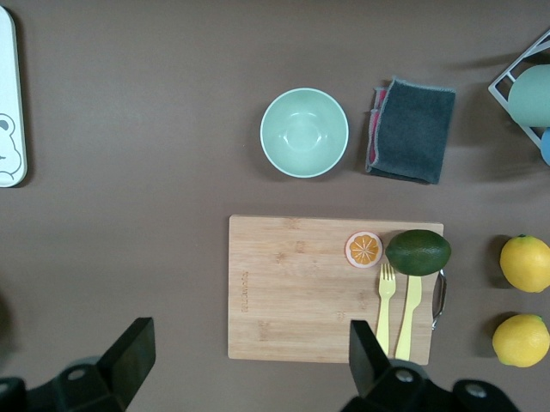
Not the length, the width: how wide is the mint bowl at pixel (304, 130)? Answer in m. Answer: 0.120 metres.
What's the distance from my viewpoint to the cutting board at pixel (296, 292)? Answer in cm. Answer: 52.6 centimetres.
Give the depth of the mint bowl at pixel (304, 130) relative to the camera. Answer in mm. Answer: 491 millimetres.
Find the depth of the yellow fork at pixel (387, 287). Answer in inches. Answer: 20.2 inches.
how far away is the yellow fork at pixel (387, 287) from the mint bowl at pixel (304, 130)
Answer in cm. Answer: 27.1 centimetres.
